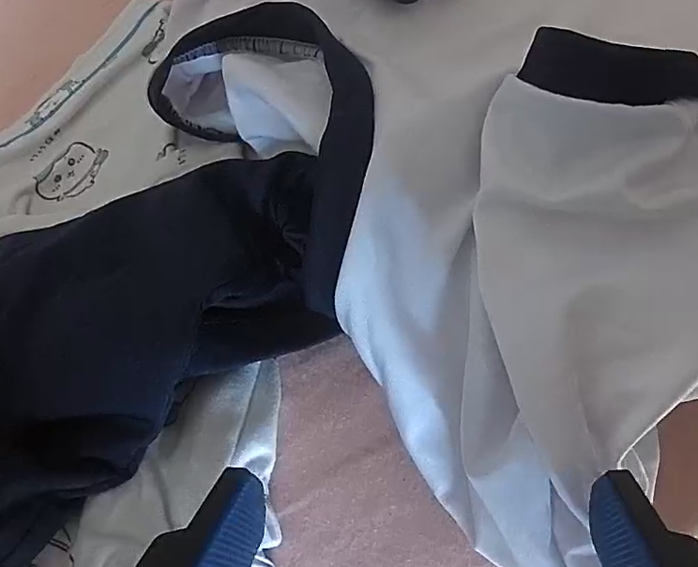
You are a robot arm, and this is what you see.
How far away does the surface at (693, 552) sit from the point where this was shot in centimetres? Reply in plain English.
7.1 cm, roughly.

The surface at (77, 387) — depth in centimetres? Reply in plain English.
Roughly 15.2 cm from the viewpoint.

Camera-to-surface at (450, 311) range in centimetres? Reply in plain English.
Roughly 14.6 cm.

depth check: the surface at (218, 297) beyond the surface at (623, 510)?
yep

